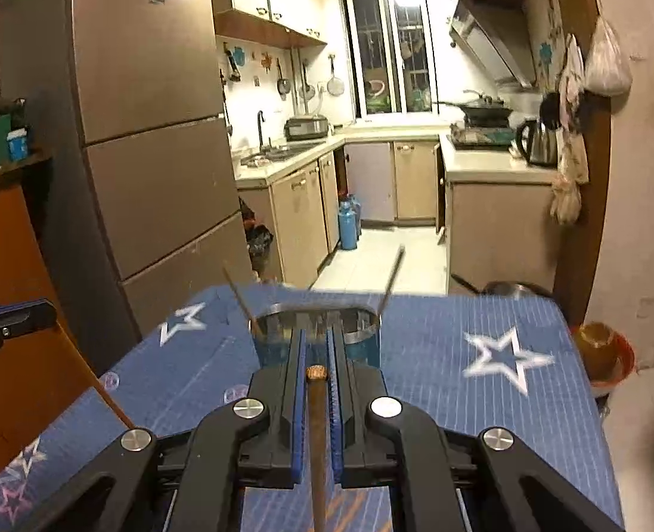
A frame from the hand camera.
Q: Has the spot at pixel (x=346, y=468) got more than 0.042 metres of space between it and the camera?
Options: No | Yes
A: Yes
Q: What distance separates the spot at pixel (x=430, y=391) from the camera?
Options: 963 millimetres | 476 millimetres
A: 476 millimetres
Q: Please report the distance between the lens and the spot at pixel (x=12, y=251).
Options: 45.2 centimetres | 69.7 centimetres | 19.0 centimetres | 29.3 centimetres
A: 69.7 centimetres
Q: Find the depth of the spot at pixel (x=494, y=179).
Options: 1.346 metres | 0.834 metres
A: 1.346 metres
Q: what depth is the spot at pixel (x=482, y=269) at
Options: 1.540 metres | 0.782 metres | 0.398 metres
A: 1.540 metres
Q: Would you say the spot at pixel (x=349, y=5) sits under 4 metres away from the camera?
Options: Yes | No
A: Yes
